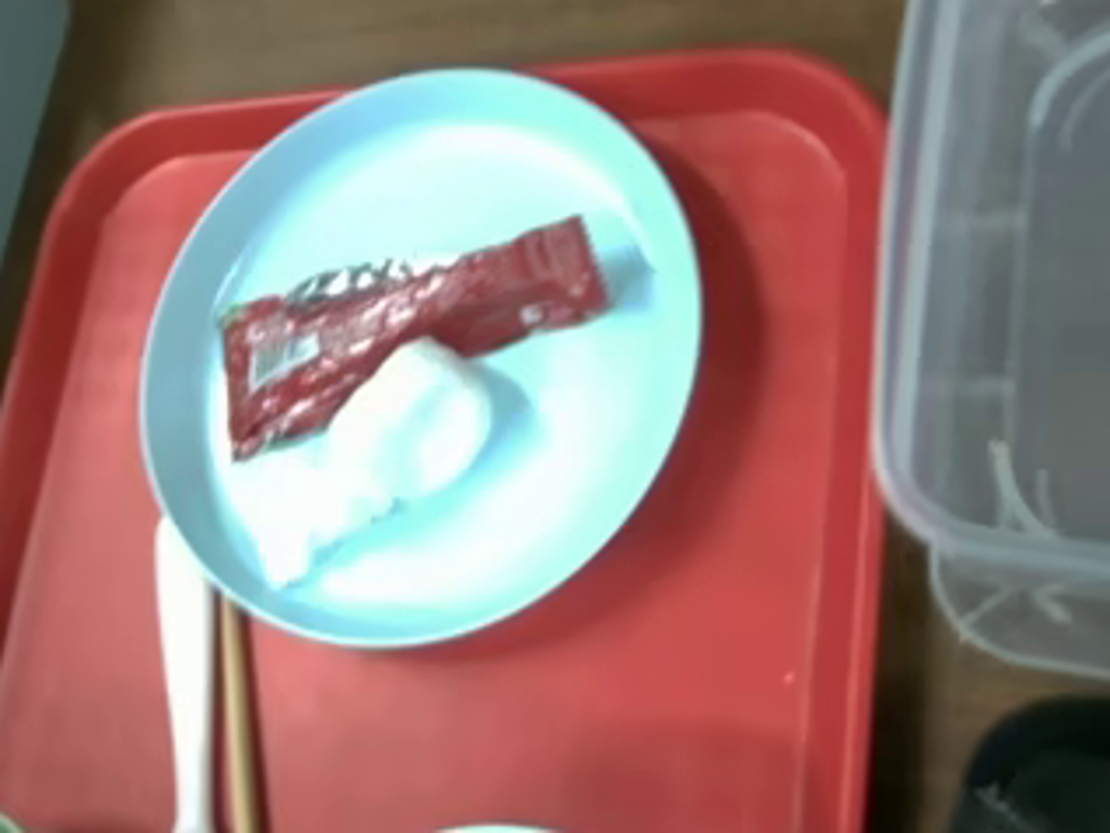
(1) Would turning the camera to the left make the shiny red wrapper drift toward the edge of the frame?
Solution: no
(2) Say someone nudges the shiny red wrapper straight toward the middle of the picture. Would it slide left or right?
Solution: right
